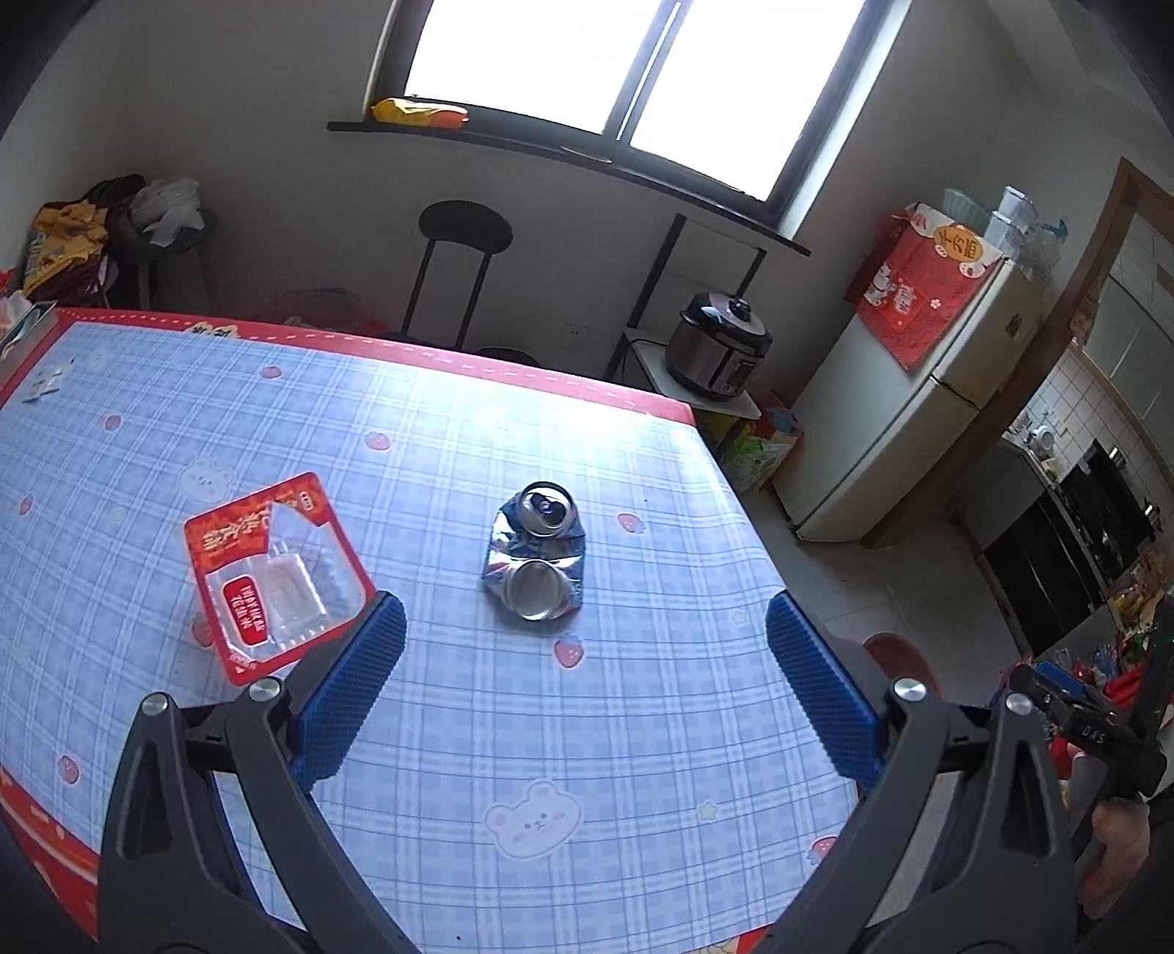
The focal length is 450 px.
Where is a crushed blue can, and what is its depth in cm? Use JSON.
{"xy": [536, 551], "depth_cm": 38.8}
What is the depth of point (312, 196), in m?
0.89
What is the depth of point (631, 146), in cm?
112.7
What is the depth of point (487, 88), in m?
0.91
